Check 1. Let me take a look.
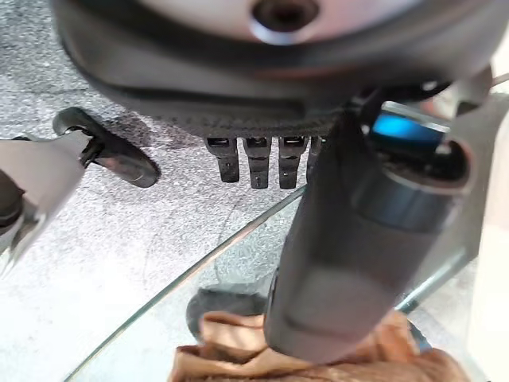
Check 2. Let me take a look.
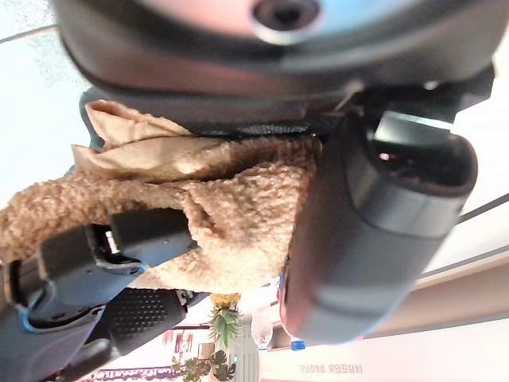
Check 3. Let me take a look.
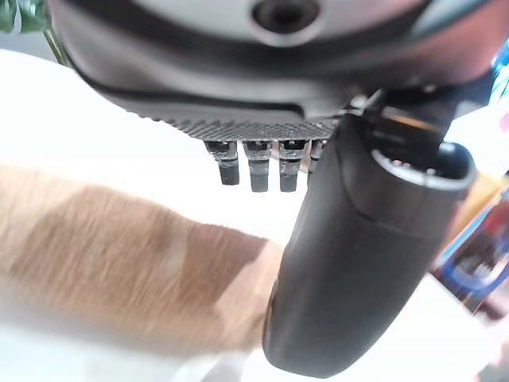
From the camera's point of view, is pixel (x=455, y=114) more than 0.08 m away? No
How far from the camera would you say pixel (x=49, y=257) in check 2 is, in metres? About 0.09 m.
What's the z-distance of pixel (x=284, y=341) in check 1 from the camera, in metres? The depth is 0.09 m.
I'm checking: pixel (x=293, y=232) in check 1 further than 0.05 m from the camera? Yes
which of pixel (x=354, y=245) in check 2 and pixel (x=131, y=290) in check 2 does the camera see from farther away Pixel (x=131, y=290) in check 2 sits farther back.
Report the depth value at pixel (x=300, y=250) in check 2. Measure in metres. Its depth is about 0.07 m.
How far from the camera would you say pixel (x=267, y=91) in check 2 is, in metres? Maybe 0.06 m.
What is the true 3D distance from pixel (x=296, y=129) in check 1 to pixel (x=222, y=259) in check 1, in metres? I get 0.16 m.
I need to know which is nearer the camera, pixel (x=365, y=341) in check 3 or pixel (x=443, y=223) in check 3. Going with pixel (x=443, y=223) in check 3.
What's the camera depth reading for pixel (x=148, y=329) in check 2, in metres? The camera is 0.17 m from pixel (x=148, y=329) in check 2.
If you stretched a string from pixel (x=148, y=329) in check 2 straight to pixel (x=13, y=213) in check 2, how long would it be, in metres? Looks like 0.11 m.
